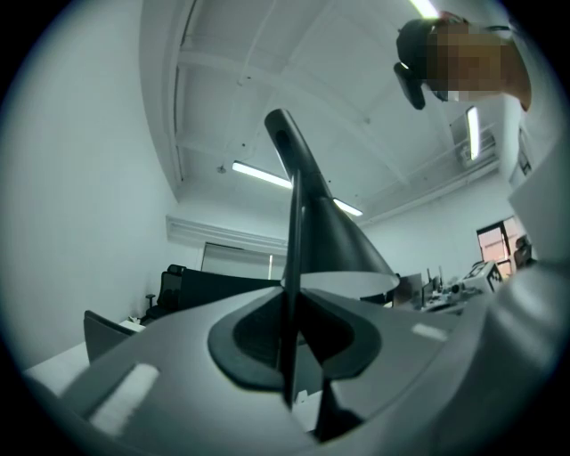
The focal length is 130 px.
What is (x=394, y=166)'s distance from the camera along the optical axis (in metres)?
2.40

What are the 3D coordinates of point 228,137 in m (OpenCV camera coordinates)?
(-1.106, -1.686, 2.170)

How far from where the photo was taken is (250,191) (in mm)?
3621

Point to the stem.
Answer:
(289, 339)

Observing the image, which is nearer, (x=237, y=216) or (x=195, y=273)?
(x=195, y=273)

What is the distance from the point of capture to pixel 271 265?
3.84m

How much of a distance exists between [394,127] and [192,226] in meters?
4.55

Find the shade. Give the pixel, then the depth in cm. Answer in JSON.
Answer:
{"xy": [343, 245], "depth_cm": 11.5}

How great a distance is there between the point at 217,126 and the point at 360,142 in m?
2.67

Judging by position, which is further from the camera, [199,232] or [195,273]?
[199,232]

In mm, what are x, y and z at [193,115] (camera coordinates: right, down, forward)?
(-1655, -1978, 1697)

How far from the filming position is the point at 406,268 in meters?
2.81

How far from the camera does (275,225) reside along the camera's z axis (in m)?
3.77

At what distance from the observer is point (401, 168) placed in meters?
2.47

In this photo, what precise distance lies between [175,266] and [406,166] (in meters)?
5.17

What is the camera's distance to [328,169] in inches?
115.88

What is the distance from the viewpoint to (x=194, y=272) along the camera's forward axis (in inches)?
15.77

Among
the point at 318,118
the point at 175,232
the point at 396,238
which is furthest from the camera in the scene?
the point at 396,238

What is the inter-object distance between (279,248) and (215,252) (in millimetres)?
1719
